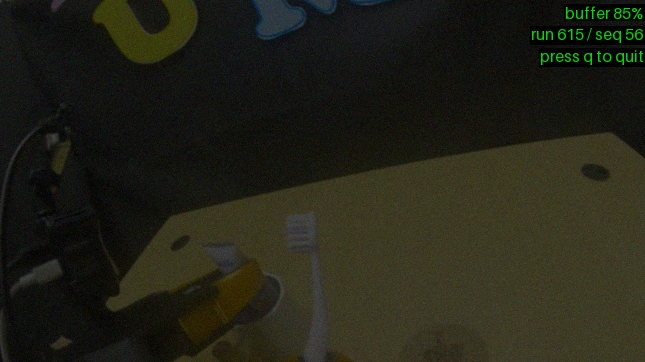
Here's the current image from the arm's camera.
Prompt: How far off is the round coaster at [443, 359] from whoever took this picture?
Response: 22.5 cm

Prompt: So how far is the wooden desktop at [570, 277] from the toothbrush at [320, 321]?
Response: 29.0 cm

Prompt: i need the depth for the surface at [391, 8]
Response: 47.7 cm

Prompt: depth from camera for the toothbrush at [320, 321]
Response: 14.3 cm

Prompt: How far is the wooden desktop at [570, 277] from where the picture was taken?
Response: 25.0 cm

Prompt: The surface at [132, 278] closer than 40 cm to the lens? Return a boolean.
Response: false

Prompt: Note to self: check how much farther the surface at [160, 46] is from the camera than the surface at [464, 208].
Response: 22.4 cm

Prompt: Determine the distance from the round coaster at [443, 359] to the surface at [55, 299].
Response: 119.9 cm

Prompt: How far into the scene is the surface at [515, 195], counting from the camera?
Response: 41.9 cm

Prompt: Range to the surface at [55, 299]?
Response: 74.6 cm

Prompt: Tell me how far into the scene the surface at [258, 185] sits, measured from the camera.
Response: 81.9 cm

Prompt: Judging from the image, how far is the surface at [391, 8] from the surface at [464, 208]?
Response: 40.4 cm

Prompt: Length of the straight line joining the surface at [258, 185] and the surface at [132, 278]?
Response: 41.3 cm

